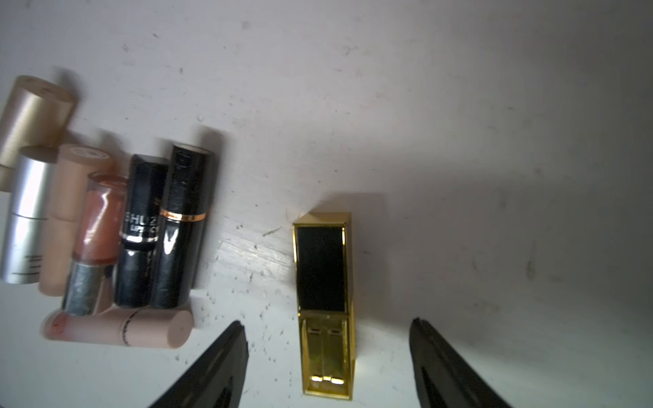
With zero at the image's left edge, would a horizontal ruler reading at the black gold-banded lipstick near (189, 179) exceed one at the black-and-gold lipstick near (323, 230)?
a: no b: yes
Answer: a
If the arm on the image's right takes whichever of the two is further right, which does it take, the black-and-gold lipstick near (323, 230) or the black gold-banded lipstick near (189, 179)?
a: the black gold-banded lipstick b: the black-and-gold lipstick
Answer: b
